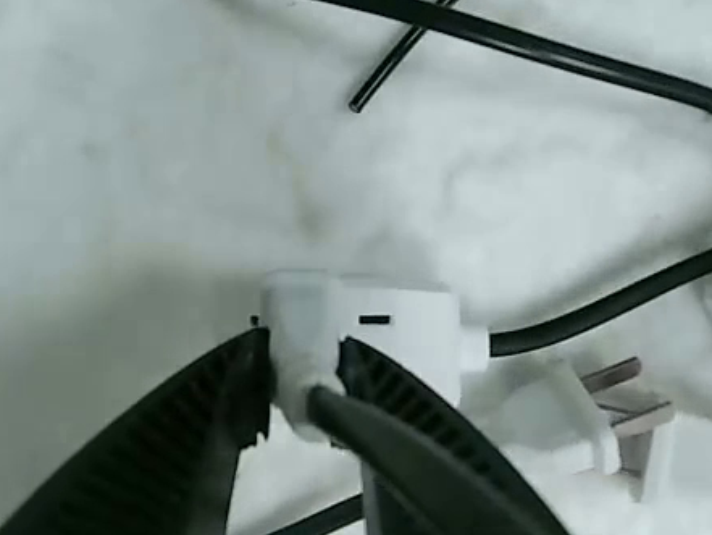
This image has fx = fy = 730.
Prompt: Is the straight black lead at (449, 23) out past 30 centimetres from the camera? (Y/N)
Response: N.

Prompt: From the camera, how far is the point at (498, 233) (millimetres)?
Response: ~173 millimetres.

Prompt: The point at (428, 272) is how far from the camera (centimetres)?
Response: ~17.2 centimetres.

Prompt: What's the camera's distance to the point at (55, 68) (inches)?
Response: ~6.9 inches.

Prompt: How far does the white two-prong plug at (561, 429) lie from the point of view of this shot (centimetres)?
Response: ~16.9 centimetres.

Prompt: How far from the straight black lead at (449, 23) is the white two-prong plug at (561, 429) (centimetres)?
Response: ~9.2 centimetres.

